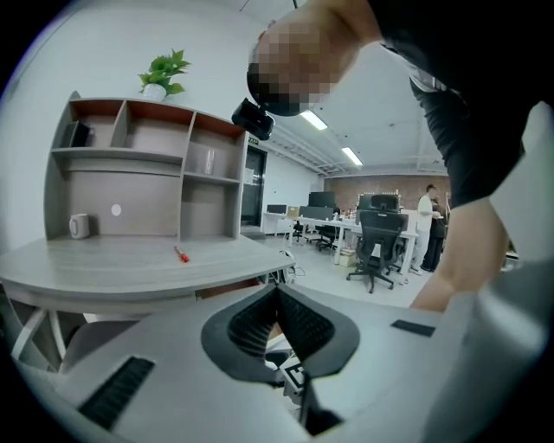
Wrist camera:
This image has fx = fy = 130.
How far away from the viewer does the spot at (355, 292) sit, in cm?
135.8cm, roughly.

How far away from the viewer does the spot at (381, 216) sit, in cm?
120.3cm, roughly.

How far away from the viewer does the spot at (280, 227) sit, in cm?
467.2cm, roughly.

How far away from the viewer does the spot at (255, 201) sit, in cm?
407.0cm, roughly.

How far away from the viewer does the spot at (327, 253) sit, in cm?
291.1cm, roughly.

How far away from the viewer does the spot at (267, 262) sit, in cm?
37.1cm, roughly.

